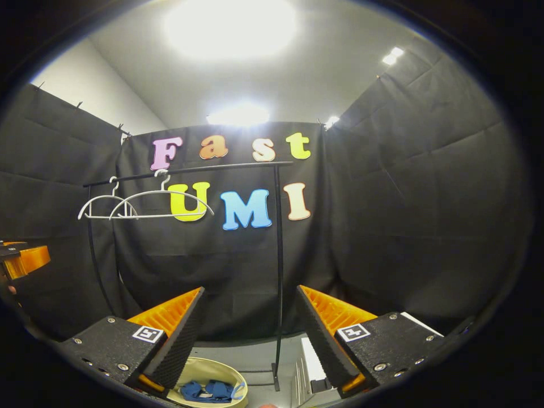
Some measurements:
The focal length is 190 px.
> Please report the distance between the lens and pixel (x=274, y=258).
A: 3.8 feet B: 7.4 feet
A
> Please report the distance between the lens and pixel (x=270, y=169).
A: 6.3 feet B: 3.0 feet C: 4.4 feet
C
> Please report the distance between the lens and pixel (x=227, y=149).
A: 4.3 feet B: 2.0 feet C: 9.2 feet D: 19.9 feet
A
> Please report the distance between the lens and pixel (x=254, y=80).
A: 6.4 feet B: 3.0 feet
A
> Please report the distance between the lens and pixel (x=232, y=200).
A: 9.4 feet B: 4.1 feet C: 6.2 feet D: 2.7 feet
B
